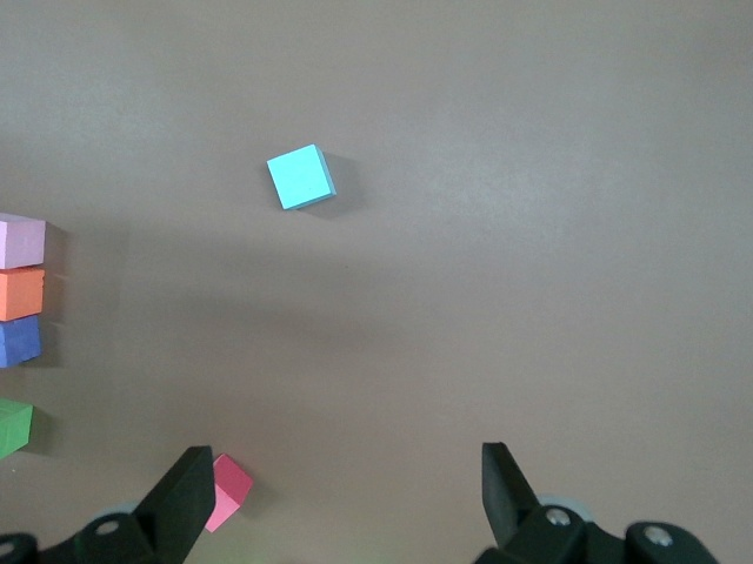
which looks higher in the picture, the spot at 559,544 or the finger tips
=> The finger tips are higher in the picture.
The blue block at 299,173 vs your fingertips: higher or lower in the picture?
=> The blue block at 299,173 is higher in the picture.
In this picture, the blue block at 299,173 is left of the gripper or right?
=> Left, that's it.
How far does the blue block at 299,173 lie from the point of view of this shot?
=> 52.3 centimeters from the camera.
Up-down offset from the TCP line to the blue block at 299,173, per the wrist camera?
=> It's 14.4 centimeters up.
